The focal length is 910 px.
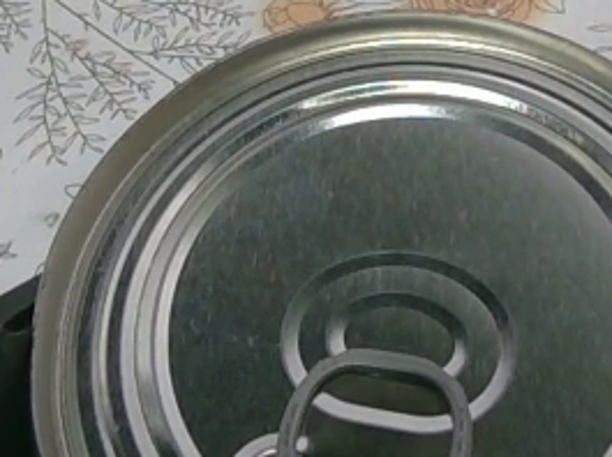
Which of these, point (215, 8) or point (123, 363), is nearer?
point (123, 363)

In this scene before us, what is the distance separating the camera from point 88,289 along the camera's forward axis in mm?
108

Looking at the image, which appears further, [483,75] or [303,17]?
[303,17]

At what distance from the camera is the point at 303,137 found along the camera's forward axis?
0.11m

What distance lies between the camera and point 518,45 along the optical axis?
0.11m

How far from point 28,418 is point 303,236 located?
0.117 ft

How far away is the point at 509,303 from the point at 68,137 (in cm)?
18.6

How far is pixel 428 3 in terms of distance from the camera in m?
0.27

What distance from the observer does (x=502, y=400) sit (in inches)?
3.88

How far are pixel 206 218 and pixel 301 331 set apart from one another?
0.060 ft

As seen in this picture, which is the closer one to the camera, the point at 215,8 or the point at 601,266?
the point at 601,266

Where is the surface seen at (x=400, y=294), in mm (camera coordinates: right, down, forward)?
(11, 7, 105)

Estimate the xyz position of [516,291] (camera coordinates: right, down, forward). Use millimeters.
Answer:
(24, 7, 103)

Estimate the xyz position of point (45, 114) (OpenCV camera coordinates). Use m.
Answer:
(-0.074, -0.033, 0.267)

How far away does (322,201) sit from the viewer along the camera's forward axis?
0.363ft

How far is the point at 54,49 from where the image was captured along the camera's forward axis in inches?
10.99

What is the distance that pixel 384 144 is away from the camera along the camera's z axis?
0.368 feet

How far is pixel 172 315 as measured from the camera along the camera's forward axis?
0.11 m

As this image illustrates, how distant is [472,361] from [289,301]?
0.02m

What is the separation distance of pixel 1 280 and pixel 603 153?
177 mm

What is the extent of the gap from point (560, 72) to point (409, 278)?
0.110 feet
